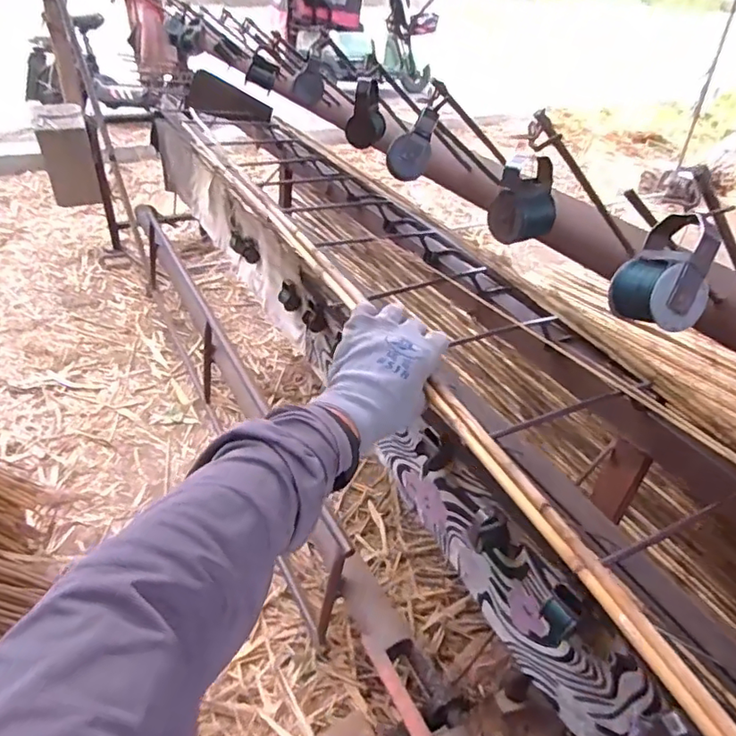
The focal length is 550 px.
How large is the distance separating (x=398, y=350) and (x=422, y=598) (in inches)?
46.14

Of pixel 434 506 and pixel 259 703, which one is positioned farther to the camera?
pixel 259 703

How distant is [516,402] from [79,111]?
88.86 inches

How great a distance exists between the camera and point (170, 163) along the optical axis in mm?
2612

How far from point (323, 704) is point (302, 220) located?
1358 mm

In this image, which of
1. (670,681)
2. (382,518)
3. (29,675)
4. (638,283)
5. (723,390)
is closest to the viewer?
(29,675)

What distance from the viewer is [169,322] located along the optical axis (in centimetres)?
243.6

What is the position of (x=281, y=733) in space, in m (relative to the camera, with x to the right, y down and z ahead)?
(-0.182, 0.774, 1.165)

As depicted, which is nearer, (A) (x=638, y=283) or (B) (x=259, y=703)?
(A) (x=638, y=283)

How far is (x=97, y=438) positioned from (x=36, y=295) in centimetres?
96.7

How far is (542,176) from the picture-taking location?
51.9 cm

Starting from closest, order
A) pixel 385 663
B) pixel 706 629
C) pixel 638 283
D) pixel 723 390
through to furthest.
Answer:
pixel 638 283 → pixel 706 629 → pixel 385 663 → pixel 723 390

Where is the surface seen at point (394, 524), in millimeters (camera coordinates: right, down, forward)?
(81, 483, 1696)

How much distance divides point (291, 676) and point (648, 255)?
4.095 ft

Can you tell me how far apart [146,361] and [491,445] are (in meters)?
2.068

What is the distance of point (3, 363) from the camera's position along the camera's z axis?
2037 mm

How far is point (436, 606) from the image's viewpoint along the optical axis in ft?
4.691

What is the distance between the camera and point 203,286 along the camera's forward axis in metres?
2.832

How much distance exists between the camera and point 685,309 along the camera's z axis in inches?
14.73

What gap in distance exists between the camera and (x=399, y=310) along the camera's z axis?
491 mm

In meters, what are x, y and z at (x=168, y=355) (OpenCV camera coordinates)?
(-0.821, -0.050, 2.264)

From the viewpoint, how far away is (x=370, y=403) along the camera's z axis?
423 mm

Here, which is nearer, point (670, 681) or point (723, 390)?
point (670, 681)
